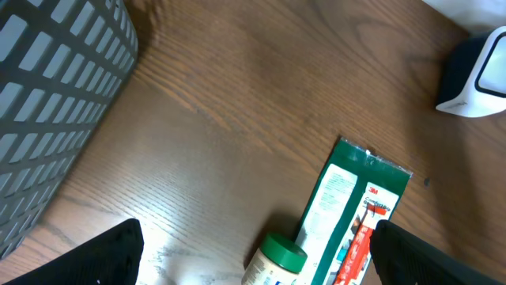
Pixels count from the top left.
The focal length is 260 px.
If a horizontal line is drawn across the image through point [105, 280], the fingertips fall above it.
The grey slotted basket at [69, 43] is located 19.7 centimeters from the end effector's fingertips.
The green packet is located 36.1 centimeters from the end effector's fingertips.
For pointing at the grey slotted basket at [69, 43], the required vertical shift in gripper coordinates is up.
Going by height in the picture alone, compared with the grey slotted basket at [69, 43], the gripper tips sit lower.
